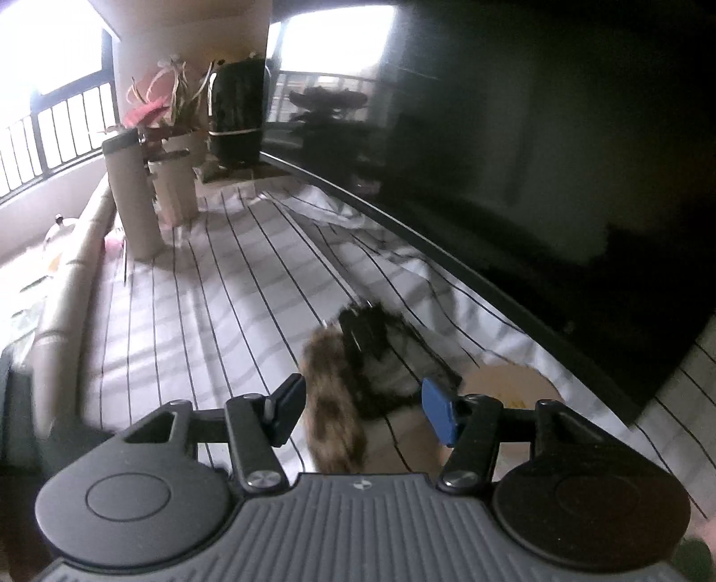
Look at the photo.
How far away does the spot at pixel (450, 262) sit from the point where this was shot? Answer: 317 millimetres or so.
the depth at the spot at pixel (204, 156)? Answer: Its depth is about 807 millimetres.
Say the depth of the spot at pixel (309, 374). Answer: Close to 252 millimetres.
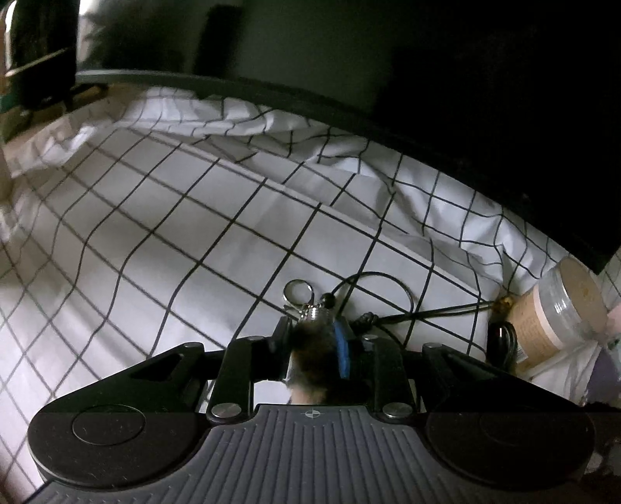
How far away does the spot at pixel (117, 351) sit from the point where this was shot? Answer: 163 millimetres or so.
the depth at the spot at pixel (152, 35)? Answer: Its depth is about 219 millimetres.
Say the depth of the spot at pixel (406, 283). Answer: Close to 196 millimetres.
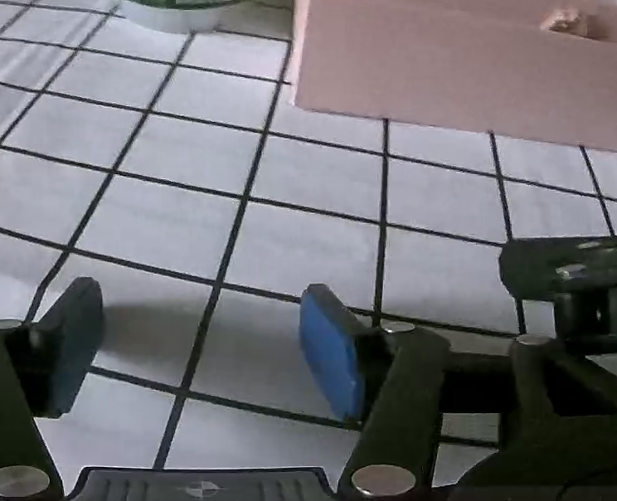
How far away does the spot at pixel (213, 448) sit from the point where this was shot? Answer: 148 millimetres or so.
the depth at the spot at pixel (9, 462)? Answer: Its depth is about 65 millimetres.
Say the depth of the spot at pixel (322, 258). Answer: Close to 199 millimetres.
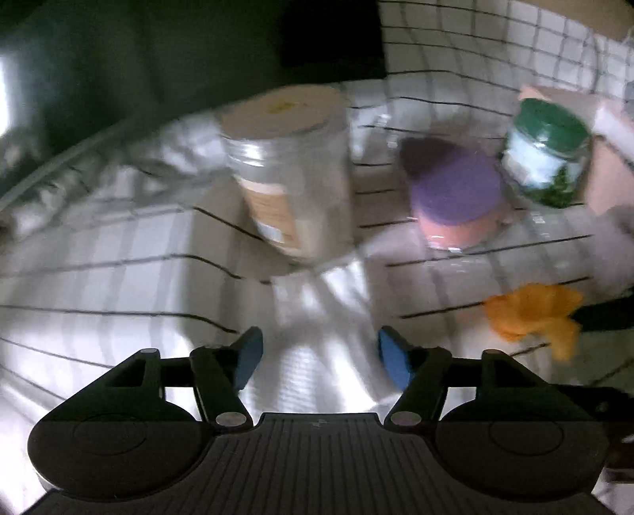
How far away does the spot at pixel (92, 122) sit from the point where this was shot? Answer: 207 millimetres or so.
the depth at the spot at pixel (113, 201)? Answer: Its depth is about 264 millimetres.
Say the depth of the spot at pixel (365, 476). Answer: Close to 41 millimetres.
